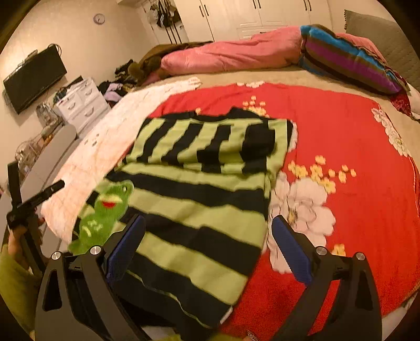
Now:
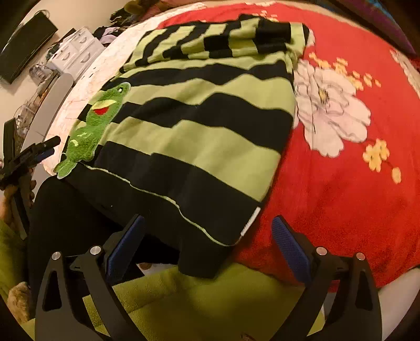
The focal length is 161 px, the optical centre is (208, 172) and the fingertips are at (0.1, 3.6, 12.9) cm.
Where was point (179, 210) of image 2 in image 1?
[180, 304]
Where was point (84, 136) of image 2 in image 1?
[95, 226]
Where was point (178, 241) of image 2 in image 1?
[179, 322]
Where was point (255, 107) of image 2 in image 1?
[233, 240]
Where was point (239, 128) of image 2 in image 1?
[220, 259]
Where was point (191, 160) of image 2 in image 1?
[187, 273]
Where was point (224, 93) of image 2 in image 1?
[211, 228]
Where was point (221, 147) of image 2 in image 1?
[208, 272]
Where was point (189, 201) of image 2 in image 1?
[187, 302]
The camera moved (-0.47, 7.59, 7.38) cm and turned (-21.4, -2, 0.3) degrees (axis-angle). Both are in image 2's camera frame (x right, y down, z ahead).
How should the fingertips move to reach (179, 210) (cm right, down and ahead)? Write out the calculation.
Match in image 1: (180, 304)
Lens distortion: too large to triangulate
Depth ~ 13.9 cm
Right of the camera ~ -2.6 cm
Down from the camera ~ 3.4 cm
From the fingertips = (right, down, depth) - fingertips = (-2.6, 3.4, 13.9) - (0.1, 3.6, 12.9) = (-2.7, -0.2, 1.0) cm
Between the fingers? maybe
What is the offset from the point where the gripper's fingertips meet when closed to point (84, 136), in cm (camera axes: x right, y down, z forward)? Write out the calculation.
Match in image 1: (95, 226)
Lens distortion: too large to triangulate
Depth ~ 22.6 cm
Right of the camera ~ -22.8 cm
Down from the camera ~ -6.7 cm
From the fingertips = (right, down, depth) - fingertips = (-22.8, -6.7, 22.6) - (0.1, 3.6, 12.9) = (-22.9, -10.3, 9.7) cm
Between the fingers? no
